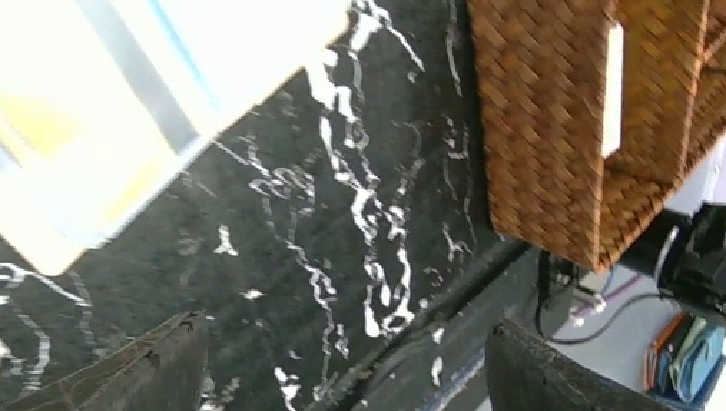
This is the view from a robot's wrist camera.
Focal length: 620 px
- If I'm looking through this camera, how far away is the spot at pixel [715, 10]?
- 0.413 m.
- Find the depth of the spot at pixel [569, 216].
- 0.367 m.
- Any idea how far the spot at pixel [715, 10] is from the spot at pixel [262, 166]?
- 0.327 m.
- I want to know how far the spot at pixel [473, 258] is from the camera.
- 0.425 m.
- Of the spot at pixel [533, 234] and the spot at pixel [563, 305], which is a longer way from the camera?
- The spot at pixel [563, 305].
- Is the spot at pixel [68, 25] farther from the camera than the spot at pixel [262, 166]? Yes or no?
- No.
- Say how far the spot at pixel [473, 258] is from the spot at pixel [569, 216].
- 0.080 m.
